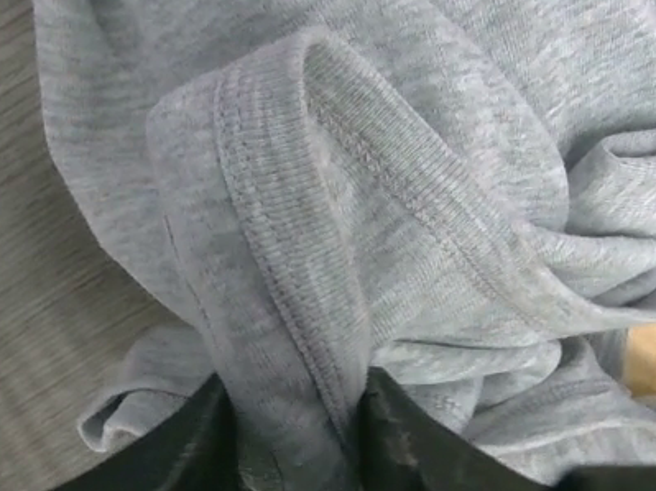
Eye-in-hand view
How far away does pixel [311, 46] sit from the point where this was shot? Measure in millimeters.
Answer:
104 millimeters.
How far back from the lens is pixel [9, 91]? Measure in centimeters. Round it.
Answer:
18 centimeters.
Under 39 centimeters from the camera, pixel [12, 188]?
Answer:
Yep.
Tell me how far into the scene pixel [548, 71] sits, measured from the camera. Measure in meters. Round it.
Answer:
0.13 meters.
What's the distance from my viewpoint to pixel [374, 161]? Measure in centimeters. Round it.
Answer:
11 centimeters.
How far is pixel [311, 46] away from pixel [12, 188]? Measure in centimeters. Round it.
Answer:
12 centimeters.
